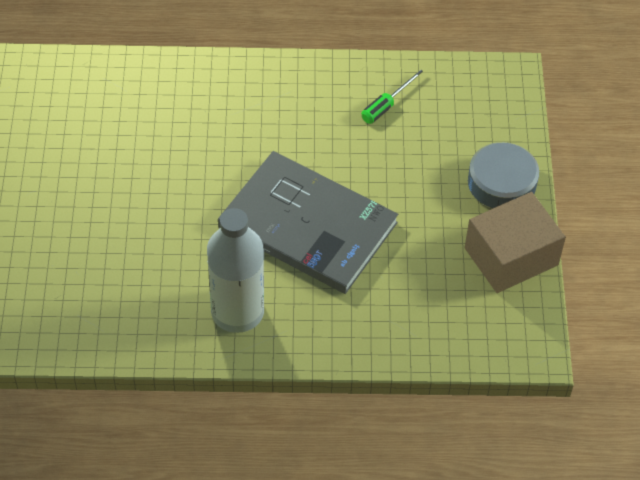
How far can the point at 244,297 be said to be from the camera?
1789 mm

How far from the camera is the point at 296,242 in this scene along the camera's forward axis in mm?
1900

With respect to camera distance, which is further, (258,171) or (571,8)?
(571,8)

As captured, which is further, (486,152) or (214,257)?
(486,152)

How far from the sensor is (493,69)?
2085mm

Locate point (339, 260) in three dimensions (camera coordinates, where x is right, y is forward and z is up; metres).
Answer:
(0.023, 1.886, -0.024)

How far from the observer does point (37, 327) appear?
184.6cm

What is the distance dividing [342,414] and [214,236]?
85.0 centimetres

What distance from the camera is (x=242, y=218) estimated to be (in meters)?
1.72

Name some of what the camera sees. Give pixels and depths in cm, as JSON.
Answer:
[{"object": "screwdriver", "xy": [383, 103], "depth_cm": 202.1}, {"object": "can", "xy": [502, 174], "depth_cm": 194.3}]

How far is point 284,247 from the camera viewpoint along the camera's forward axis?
189.5 centimetres

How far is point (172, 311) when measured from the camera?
1.86 m

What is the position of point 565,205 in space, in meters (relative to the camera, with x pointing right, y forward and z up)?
(0.428, 2.782, 0.060)

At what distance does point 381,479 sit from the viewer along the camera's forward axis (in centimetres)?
247.4

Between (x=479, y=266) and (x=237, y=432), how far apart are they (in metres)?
0.74

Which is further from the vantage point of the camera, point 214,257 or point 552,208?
point 552,208

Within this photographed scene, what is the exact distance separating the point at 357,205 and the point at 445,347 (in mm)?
214

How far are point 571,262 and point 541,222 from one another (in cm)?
86.1
